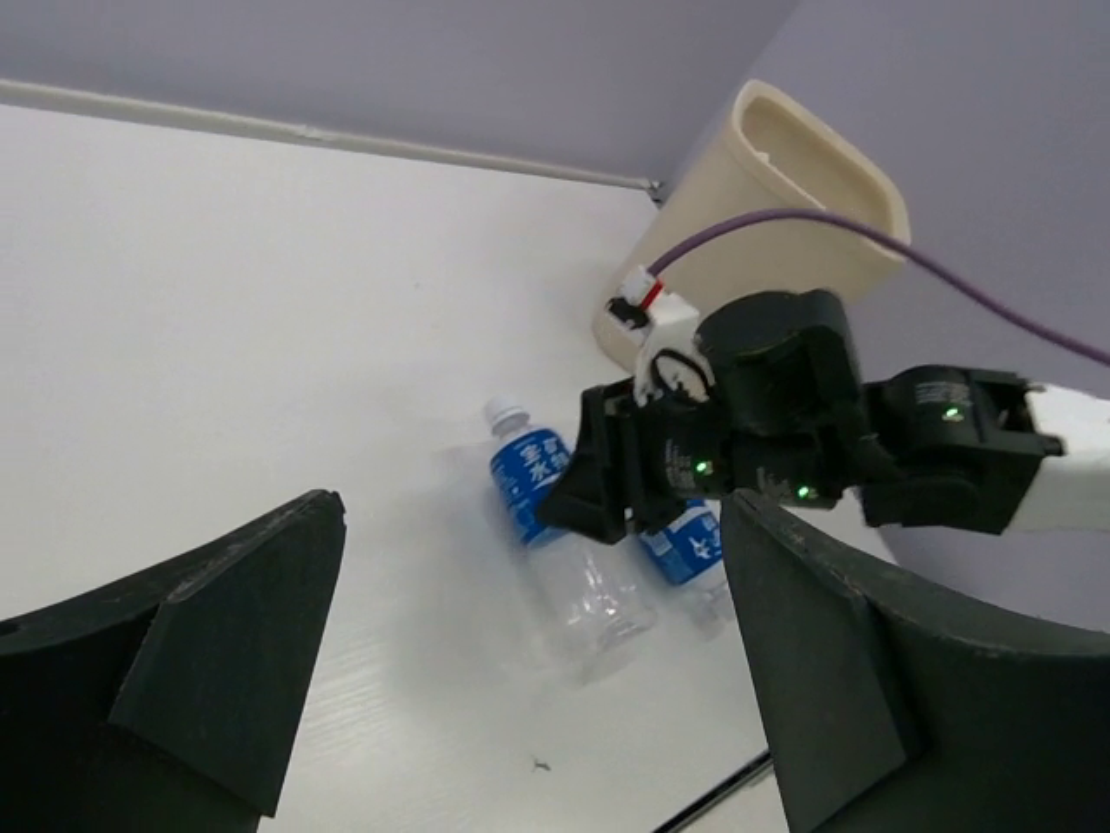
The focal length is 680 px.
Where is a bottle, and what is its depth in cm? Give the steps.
Location: (592, 597)
Opposite edges: (489, 402), (617, 645)
Size in pixels = sqrt((617 - 489)^2 + (645 - 402)^2) = 275 px
Physical size: about 22.4 cm
Depth = focal length * physical size / size in pixels = 680 * 22.4 / 275 = 55.4 cm
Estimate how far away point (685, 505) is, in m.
0.436
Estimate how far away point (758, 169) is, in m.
0.547
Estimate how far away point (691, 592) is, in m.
0.591
